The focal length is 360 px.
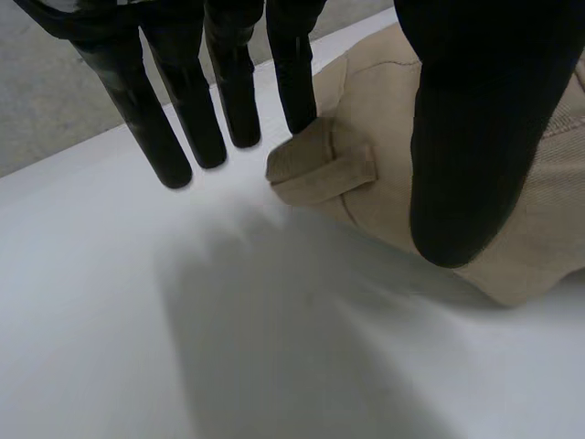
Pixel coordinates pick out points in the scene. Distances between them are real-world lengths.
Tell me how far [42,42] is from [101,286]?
442 millimetres

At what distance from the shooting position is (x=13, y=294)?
0.222 m

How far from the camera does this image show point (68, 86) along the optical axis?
503 mm

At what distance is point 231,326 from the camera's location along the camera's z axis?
166 mm

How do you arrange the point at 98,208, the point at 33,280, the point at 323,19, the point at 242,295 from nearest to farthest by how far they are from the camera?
the point at 242,295
the point at 33,280
the point at 98,208
the point at 323,19

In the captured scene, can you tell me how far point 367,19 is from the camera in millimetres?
642

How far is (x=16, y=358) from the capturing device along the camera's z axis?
0.176m

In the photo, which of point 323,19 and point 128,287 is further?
point 323,19

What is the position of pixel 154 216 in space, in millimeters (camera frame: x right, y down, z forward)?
(-98, -4, 253)

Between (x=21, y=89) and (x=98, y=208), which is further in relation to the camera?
(x=21, y=89)

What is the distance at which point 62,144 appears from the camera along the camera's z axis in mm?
528

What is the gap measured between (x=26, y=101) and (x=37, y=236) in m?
0.321

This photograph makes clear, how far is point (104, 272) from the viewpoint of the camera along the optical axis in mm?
216

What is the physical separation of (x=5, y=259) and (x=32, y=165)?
313 mm

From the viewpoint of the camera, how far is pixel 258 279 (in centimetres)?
18.7

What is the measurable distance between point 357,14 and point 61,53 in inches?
19.08

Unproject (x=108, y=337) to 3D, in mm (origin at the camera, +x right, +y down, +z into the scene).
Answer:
(-91, 56, 174)

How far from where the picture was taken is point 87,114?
1.731 feet

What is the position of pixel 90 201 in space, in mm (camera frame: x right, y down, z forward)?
(-170, -18, 299)

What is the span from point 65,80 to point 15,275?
37.3cm

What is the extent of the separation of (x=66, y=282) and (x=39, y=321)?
29mm

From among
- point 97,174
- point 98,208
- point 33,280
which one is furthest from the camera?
point 97,174
